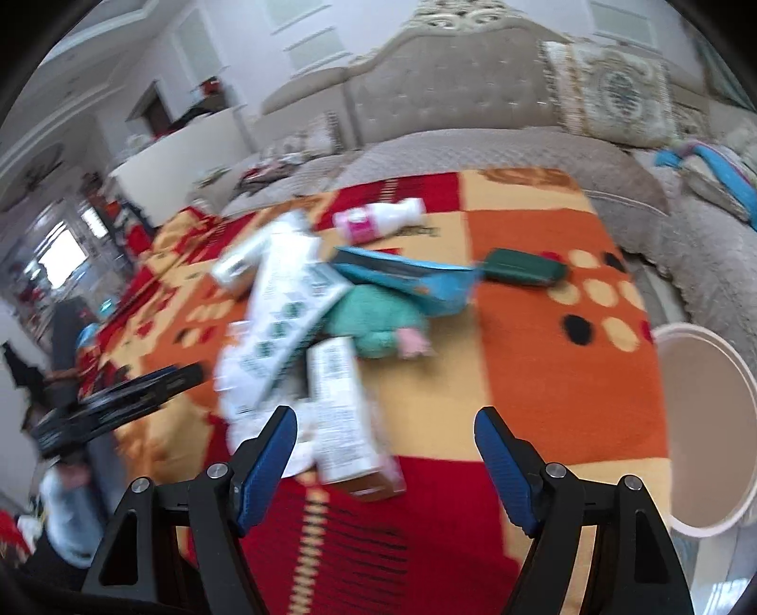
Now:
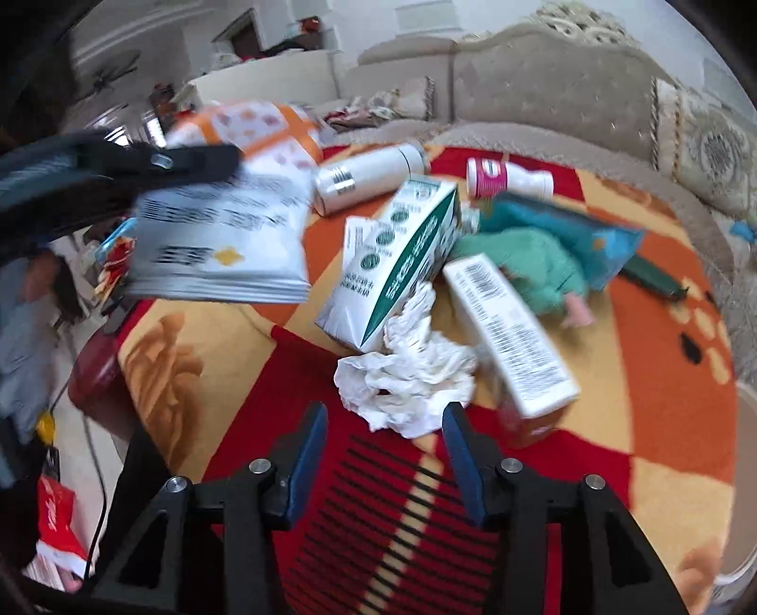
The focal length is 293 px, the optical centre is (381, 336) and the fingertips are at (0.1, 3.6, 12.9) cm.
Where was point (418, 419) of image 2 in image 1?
[294, 462]
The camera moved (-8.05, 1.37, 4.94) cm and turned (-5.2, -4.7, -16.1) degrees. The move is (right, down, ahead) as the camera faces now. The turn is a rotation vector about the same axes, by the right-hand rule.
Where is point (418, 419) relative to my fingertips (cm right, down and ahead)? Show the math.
In image 1: (294, 462)
Lens distortion: too large to triangulate
Estimated depth ~ 14.3 cm
Right of the camera ~ 1.9 cm
Down from the camera ~ 4.2 cm
From the fingertips = (right, down, depth) - fingertips = (1.9, 4.2, 14.3) - (0.1, 3.6, 12.9) = (1.8, 0.6, 1.4) cm
Between the fingers? maybe
